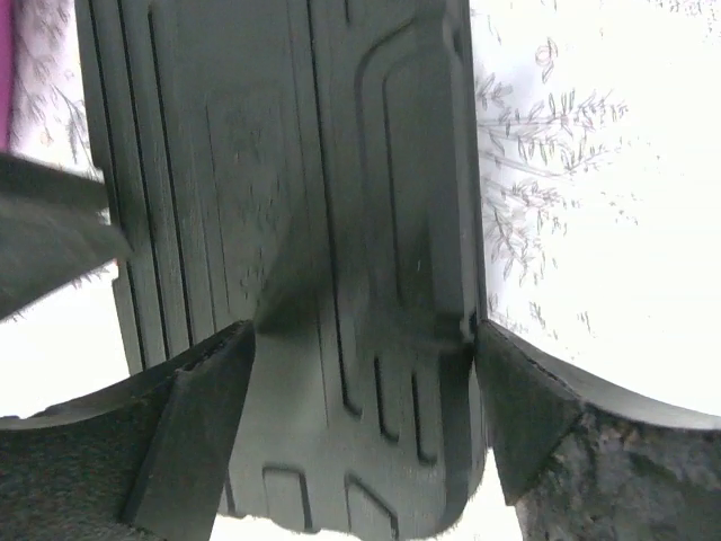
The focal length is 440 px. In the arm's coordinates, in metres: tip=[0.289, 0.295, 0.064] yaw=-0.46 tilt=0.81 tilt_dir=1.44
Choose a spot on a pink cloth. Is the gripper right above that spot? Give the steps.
Pink cloth: at (3, 141)
Spot straight below the gripper: (362, 330)
Gap right in the picture ≈ -0.244 m
Gap up in the picture ≈ 0.085 m
Picture right, in the arm's axes = (cos(yaw), sin(yaw)) = (cos(-0.46), sin(-0.46)) = (0.896, -0.444)
Picture up, in the arm's axes = (-sin(yaw), cos(yaw)) = (0.444, 0.896)
Move = gap right · picture right + gap up · picture up = -0.244 · (0.896, -0.444) + 0.085 · (0.444, 0.896) = (-0.181, 0.184) m
Target = tip + move = (0.289, 0.295) + (-0.181, 0.184) = (0.108, 0.479) m
Length of the move = √((-0.181)² + 0.184²) = 0.258 m
Lined up (within 0.02 m)? 0.258 ≥ 0.02, so no
